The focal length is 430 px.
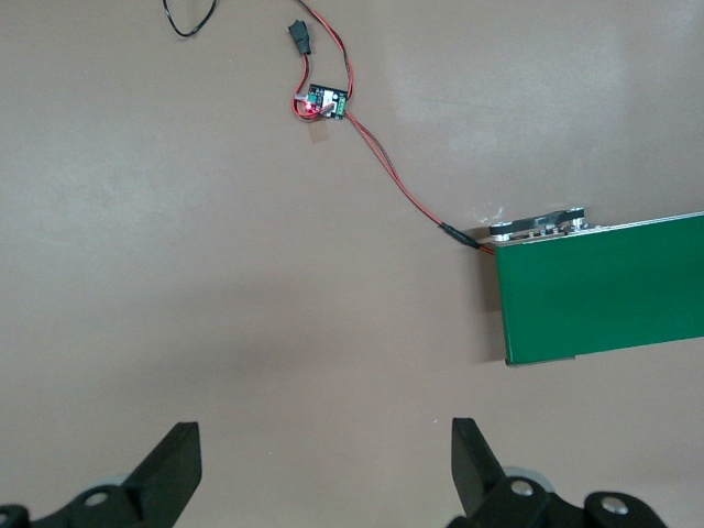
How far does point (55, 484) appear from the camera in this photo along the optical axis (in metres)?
0.66

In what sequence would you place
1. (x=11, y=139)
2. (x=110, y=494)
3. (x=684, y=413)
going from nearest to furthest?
(x=110, y=494) < (x=11, y=139) < (x=684, y=413)

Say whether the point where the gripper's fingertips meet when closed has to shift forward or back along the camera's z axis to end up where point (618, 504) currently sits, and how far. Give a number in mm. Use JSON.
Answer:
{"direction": "back", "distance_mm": 70}

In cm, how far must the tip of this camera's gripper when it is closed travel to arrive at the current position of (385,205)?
42.8

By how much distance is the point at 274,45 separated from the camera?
532 mm

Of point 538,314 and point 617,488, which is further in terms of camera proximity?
point 617,488

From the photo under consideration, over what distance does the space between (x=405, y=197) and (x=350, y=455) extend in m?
0.39

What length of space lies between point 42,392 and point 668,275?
0.86 meters

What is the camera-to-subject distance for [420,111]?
0.54 meters

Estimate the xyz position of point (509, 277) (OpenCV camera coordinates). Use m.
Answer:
(0.184, 0.011, 0.507)

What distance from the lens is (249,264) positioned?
584 mm

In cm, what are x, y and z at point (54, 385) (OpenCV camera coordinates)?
(-44.7, 17.3, 62.7)

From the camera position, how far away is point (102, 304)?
60.1 centimetres

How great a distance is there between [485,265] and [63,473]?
0.71 meters

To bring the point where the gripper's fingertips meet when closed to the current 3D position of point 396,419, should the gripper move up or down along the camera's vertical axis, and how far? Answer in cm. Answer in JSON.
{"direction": "down", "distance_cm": 15.7}

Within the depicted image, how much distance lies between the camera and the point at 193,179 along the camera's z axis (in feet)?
1.86

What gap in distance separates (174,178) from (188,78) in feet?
0.42

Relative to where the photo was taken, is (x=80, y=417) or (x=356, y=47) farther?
(x=80, y=417)

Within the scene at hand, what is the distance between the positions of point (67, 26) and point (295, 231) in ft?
1.26

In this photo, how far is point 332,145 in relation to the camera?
1.810 ft

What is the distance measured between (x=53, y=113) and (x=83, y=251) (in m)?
0.18

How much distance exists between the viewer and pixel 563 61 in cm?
52.4

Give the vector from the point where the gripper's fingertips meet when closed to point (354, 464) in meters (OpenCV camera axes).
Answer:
(0.009, 0.230, 0.470)

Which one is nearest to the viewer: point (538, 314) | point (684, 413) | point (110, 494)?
point (110, 494)

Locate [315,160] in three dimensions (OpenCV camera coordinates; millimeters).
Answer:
(-53, -142, 556)

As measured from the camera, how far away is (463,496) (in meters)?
0.13
